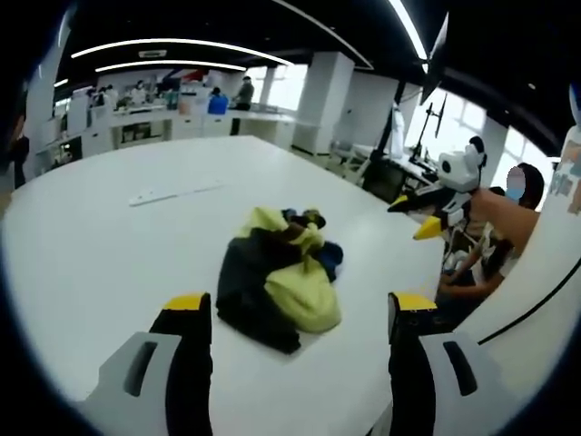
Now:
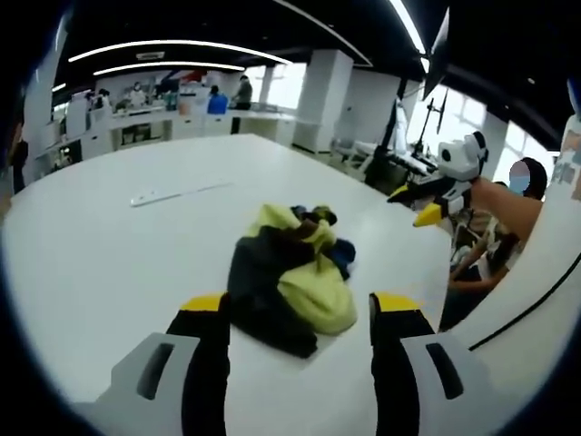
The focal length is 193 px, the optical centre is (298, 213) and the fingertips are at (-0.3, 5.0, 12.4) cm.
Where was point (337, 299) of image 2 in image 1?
[320, 299]
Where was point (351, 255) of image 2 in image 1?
[339, 258]
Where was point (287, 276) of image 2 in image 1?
[273, 276]
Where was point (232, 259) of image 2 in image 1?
[224, 258]
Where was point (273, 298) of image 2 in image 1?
[260, 296]
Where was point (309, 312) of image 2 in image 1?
[293, 310]
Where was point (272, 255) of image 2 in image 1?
[262, 256]
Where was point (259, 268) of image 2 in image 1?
[248, 268]
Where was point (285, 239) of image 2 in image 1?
[275, 240]
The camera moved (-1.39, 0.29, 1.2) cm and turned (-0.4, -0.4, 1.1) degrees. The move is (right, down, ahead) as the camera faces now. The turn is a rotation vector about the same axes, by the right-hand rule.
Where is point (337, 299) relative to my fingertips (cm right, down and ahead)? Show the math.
Same point in image 1: (320, 299)
Lens distortion: small
With the camera's turn undone = (320, 299) rotated by (0.4, 0.4, -1.1) degrees = (323, 297)
Disparity in x = 323 - 337 = -14 px
Pixels from centre = 323 - 298 = 25 px
Depth = (focal length * move right - pixels from centre * move ahead) / disparity = (193 * (-1.39) - 25 * 1.2) / (-14) = (-268.27 - 30) / (-14) = -298.27 / (-14) = 21.3 cm
Right of the camera ~ 4.6 cm
Down from the camera ~ 10.3 cm
From the fingertips = (right, down, depth) - fingertips = (4.6, 10.3, 21.3) - (-0.3, 5.0, 12.4) = (4.9, 5.3, 8.9) cm
Between the fingers? no
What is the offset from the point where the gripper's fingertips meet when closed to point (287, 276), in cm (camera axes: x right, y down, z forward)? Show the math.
Same point in image 1: (273, 276)
Lens distortion: small
With the camera's turn undone = (273, 276) rotated by (0.4, 0.4, -1.1) degrees = (276, 275)
Disparity in x = 276 - 287 = -11 px
Pixels from centre = 276 - 298 = -22 px
Depth = (focal length * move right - pixels from centre * move ahead) / disparity = (193 * (-1.39) - (-22) * 1.2) / (-11) = (-268.27 - (-26.4)) / (-11) = -241.87 / (-11) = 22.0 cm
Right of the camera ~ -1.4 cm
Down from the camera ~ 7.4 cm
From the fingertips = (right, down, depth) - fingertips = (-1.4, 7.4, 22.0) - (-0.3, 5.0, 12.4) = (-1.1, 2.4, 9.6) cm
Between the fingers? no
